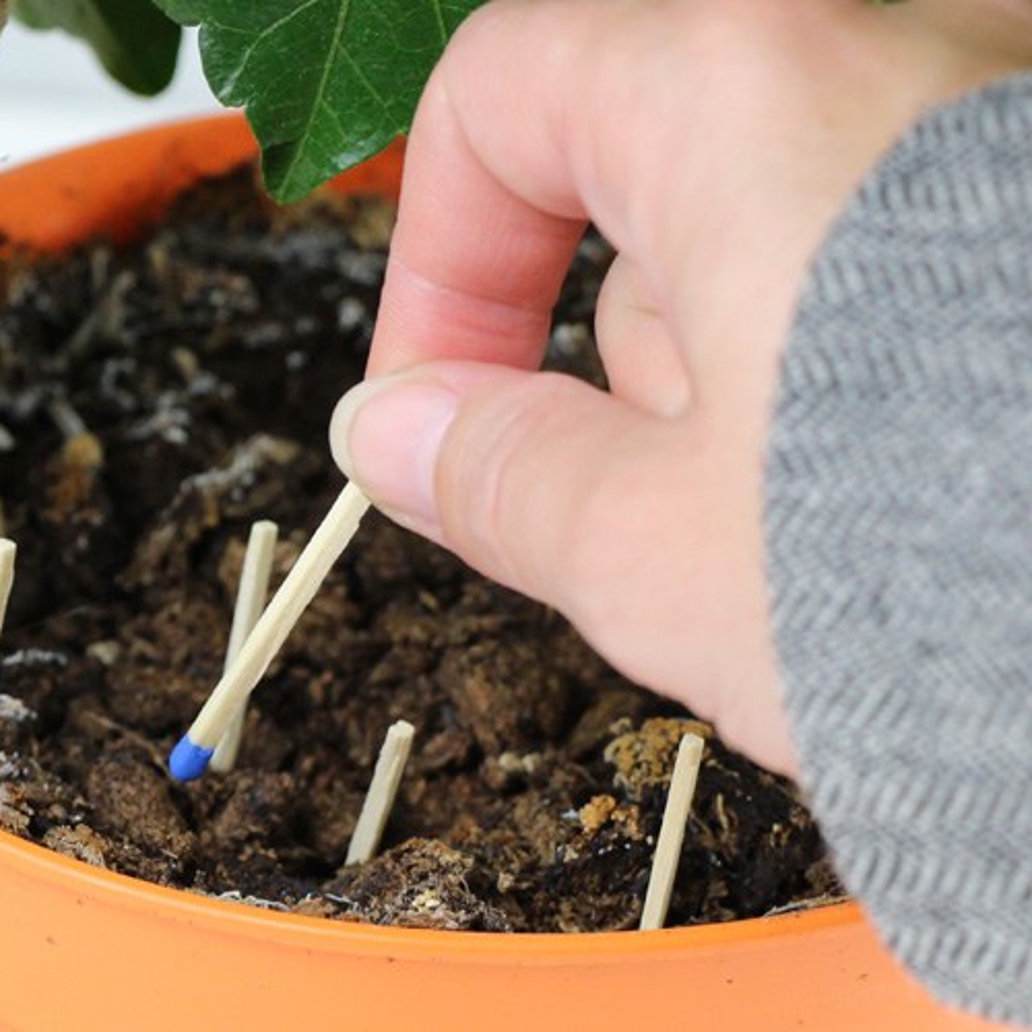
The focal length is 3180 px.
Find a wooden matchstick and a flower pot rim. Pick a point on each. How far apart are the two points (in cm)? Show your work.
Wooden matchstick: at (269, 634), depth ≈ 34.1 cm
Flower pot rim: at (145, 890), depth ≈ 32.9 cm
Offset in the image plane ≈ 2.9 cm
Depth offset = 34.1 − 32.9 = 1.2 cm
Distance = √(offset in the image plane² + depth offset²) = √(2.9² + 1.2²) = 3.1 cm
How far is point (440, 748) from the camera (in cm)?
38.3
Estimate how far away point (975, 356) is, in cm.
26.5
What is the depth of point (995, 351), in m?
0.264
